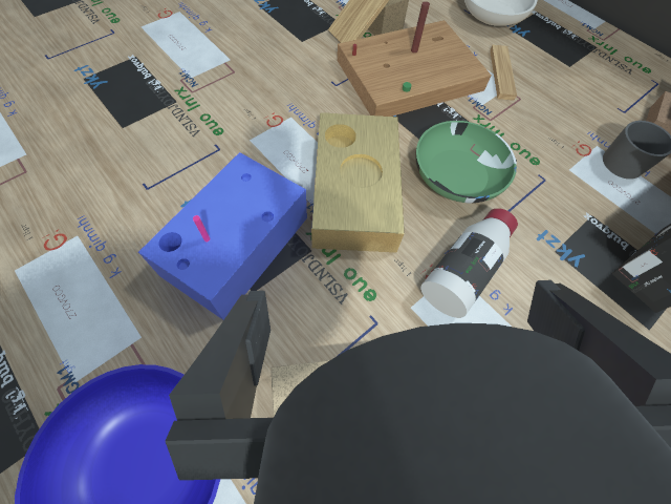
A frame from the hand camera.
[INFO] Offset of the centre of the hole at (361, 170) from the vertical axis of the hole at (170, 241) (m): 0.187 m
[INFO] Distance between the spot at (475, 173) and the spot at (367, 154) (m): 0.129 m
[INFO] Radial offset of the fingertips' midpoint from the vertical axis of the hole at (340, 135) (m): 0.247 m
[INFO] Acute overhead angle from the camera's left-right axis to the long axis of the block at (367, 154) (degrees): 88 degrees
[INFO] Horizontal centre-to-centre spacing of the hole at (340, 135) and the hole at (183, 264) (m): 0.202 m
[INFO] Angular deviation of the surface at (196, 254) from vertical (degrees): 90 degrees
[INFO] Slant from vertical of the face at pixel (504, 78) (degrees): 90 degrees
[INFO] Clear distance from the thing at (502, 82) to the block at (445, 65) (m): 0.016 m
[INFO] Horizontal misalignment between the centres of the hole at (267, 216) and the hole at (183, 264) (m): 0.080 m
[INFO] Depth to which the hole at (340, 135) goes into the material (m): 0.017 m
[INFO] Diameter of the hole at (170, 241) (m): 0.019 m
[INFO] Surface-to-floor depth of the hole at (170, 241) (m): 0.023 m
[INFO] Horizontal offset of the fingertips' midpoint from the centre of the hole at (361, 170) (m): 0.202 m
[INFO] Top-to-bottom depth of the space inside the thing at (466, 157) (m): 0.025 m
